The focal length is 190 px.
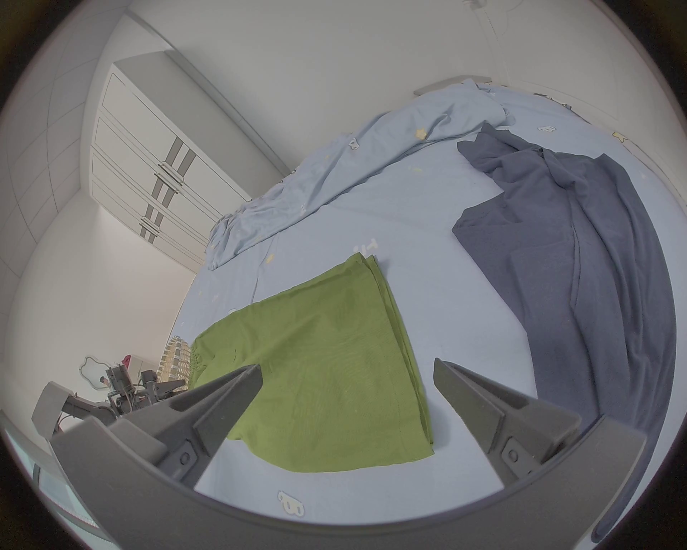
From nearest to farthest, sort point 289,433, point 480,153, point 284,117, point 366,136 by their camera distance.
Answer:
1. point 289,433
2. point 480,153
3. point 366,136
4. point 284,117

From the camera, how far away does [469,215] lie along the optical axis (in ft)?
0.745

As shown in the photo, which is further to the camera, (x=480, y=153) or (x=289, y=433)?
(x=480, y=153)

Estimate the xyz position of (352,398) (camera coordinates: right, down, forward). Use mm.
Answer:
(12, 138, 185)

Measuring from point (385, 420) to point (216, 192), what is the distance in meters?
1.469

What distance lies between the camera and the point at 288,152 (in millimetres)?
1307

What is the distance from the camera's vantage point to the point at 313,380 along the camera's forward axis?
218 millimetres

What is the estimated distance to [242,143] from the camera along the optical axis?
1109mm

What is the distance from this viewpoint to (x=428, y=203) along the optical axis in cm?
29.1

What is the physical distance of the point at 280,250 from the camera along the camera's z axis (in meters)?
0.496

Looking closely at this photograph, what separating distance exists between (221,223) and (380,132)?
984 millimetres

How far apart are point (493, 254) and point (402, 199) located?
0.670 ft

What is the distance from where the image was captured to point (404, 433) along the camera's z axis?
0.449 feet

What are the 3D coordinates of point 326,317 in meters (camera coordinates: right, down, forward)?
(-0.023, 0.059, 0.257)

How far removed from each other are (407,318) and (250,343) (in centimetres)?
26.4

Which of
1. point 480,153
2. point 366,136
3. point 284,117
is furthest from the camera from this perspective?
point 284,117

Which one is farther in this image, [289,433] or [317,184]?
[317,184]

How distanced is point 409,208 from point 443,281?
0.532 ft

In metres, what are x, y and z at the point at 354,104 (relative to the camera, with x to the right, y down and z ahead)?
(0.085, -1.181, 0.997)

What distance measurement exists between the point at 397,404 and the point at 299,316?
18.4 cm

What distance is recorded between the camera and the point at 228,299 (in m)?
0.528

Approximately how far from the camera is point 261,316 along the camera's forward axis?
31.9 cm

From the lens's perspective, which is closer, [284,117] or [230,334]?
[230,334]
